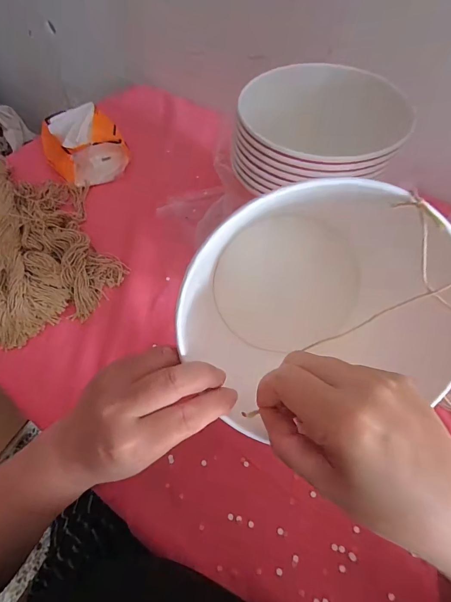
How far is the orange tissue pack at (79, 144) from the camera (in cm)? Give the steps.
Edges: (65, 110), (103, 184)
Real span ≈ 13.6 cm
Apparent span = √((103 - 65)² + (184 - 110)²) = 83 px
Focal length ≈ 340 px
Distance = focal length · real span / apparent span = 340 · 13.6 / 83 = 55.7 cm
